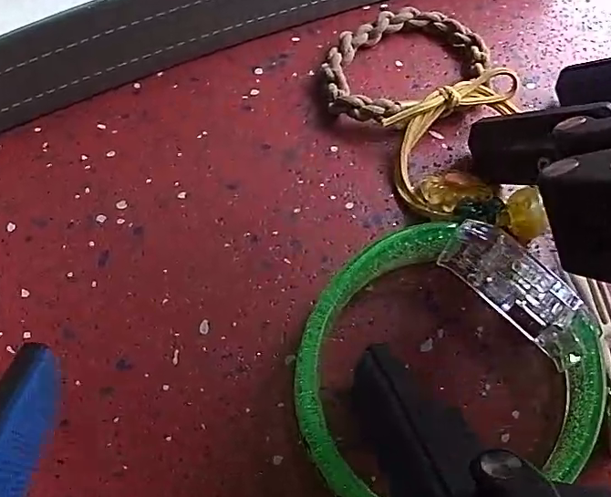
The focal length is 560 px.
What's the camera's distance to pixel [316, 240] (cm)? A rough figure will do.
Answer: 15cm.
Pixel [50, 410] or pixel [431, 194]: which one is nearer the camera?
Answer: Pixel [50, 410].
How far does pixel [431, 194] sit from pixel [137, 130] (cm)? A rough figure will do.
Answer: 9cm.
Pixel [135, 201] is further than pixel [574, 326] by how much (cm)? A rough figure will do.
Answer: 3cm.
Checking: how far is pixel [553, 318] from my camera right now (cm)? A rough figure will do.
Answer: 12cm.
distance from camera to pixel [137, 130] (cm)? A rough figure will do.
Answer: 16cm.
Please estimate how far pixel [574, 326] lies from pixel [135, 201]. In cm, please. A rough figure will do.
Answer: 12cm.
